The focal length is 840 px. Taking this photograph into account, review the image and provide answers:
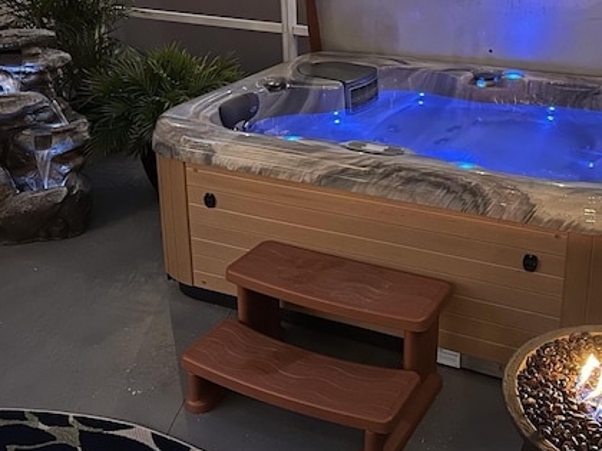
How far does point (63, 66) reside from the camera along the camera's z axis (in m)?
3.12

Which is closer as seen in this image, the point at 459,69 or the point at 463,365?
the point at 463,365

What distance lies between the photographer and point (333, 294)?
2014 mm

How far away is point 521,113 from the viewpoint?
2.95 metres

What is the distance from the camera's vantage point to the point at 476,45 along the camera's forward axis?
2.99 meters

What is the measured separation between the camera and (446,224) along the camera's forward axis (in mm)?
2055

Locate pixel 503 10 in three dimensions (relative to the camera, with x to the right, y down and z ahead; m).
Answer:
(0.70, -0.75, 2.87)

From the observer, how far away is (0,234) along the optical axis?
304 cm

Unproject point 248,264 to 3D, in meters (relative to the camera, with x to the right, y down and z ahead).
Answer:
(-0.13, 0.10, 2.16)

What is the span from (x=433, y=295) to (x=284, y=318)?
62 cm

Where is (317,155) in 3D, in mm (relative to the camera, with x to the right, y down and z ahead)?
(44, -185, 2209)

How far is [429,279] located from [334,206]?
1.05 feet

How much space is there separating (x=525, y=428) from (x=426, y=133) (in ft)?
6.31

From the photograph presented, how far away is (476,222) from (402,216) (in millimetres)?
194

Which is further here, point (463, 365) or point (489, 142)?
point (489, 142)

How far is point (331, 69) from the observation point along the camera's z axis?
9.90 feet

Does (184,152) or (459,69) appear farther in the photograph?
(459,69)

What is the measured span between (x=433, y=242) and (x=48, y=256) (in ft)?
4.82

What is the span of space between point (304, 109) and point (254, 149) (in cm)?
75

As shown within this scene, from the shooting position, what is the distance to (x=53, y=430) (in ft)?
6.69

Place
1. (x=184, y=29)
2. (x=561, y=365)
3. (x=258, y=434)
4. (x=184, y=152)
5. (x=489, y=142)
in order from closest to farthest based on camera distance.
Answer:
(x=561, y=365)
(x=258, y=434)
(x=184, y=152)
(x=489, y=142)
(x=184, y=29)

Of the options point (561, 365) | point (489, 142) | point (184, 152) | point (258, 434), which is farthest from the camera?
point (489, 142)

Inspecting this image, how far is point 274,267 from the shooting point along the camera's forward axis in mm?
2149
